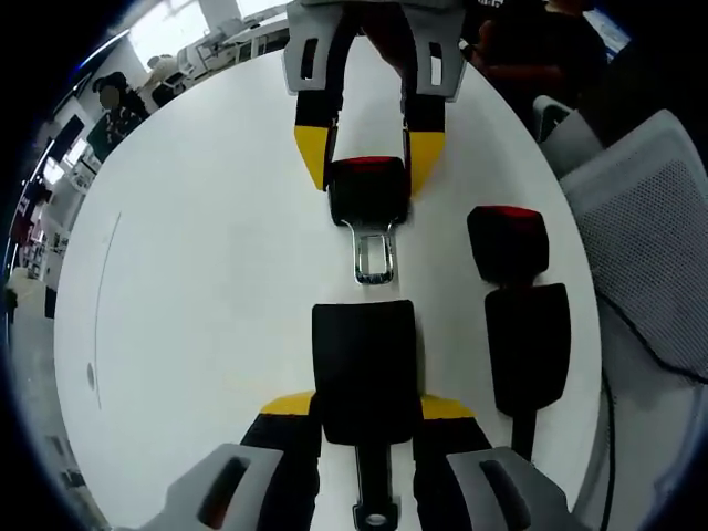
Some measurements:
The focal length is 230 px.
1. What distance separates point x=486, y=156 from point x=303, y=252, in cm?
17.6cm
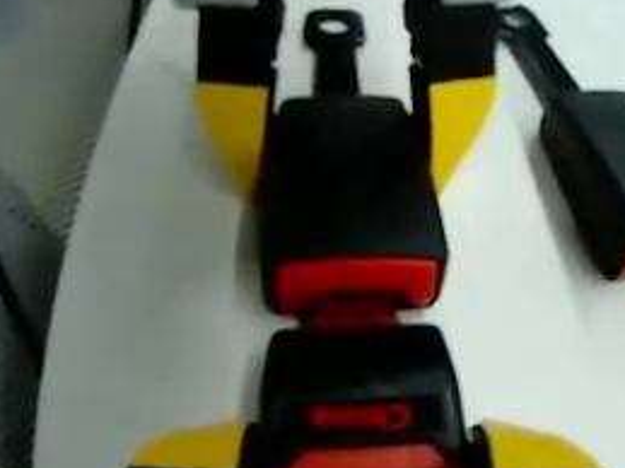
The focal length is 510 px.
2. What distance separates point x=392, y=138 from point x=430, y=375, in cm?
7.3cm
